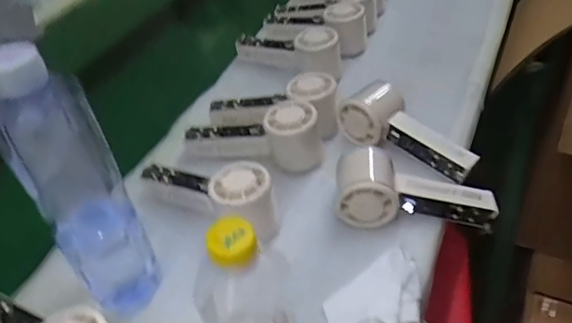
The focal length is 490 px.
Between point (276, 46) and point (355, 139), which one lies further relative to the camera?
point (276, 46)

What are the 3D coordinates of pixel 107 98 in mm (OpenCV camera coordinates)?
(-656, -229, 1789)

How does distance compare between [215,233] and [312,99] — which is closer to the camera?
[215,233]

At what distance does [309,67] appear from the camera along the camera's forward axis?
2.135 ft

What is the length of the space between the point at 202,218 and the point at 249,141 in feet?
0.353

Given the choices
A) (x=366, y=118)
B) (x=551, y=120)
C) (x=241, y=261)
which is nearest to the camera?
(x=241, y=261)

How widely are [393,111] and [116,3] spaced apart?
1.226 metres

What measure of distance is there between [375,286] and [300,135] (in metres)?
0.163

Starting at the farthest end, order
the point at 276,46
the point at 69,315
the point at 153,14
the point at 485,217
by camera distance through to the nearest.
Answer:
1. the point at 153,14
2. the point at 276,46
3. the point at 485,217
4. the point at 69,315

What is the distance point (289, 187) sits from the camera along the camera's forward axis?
53.1 cm

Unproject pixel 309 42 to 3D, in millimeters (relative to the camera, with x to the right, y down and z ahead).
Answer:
(29, -152, 623)

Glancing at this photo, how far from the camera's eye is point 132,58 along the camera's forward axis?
1785mm

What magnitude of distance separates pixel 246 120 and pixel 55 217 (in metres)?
0.243

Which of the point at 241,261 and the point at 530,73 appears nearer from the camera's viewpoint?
the point at 241,261

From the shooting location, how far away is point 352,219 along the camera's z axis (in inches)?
18.08

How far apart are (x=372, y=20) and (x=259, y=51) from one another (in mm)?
197

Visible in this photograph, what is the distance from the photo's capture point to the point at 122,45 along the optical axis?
170.8cm

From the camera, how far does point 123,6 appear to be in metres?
1.538

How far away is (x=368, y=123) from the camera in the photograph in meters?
0.526

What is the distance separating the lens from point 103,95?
5.857 ft

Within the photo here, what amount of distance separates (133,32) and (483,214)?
1.509 meters

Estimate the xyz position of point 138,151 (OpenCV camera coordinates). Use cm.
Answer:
(-57.3, -4.0, 190.0)

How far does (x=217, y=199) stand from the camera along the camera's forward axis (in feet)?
1.432
